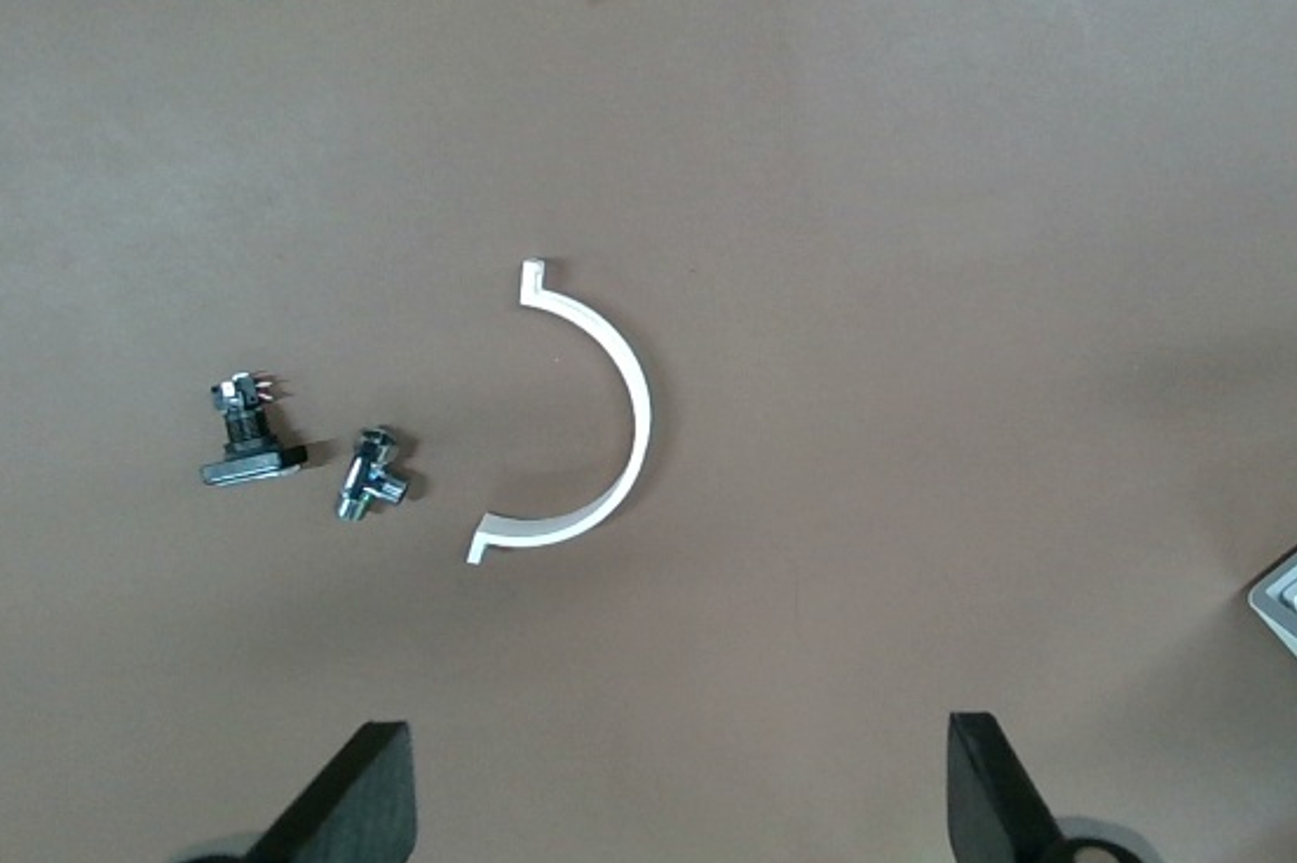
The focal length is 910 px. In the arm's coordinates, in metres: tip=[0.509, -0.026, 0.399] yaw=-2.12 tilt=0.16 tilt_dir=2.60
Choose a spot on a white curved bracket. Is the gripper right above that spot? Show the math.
White curved bracket: pixel (639, 413)
Going straight down, the gripper lands at: (722, 337)
Offset right in the image ≈ -0.051 m
Offset up in the image ≈ -0.043 m
Image right, in the arm's axes = (cos(yaw), sin(yaw)) = (cos(-2.12), sin(-2.12)) = (-0.522, -0.853)
Image up, in the arm's axes = (-sin(yaw), cos(yaw)) = (0.853, -0.522)
Move = offset right × image right + offset up × image up = -0.051 × (-0.522, -0.853) + (-0.043) × (0.853, -0.522) = (-0.010, 0.066) m
Target = tip + move = (0.509, -0.026) + (-0.010, 0.066) = (0.499, 0.040) m
Length of the move = √((-0.010)² + 0.066²) = 0.067 m
Lined up (within 0.02 m)? 0.067 ≥ 0.02, so no
